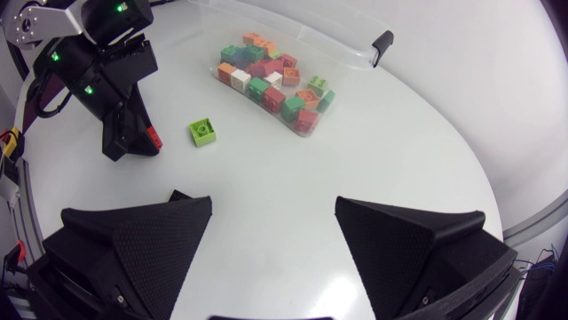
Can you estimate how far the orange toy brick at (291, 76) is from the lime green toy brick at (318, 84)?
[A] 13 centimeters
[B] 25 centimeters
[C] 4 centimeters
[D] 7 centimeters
C

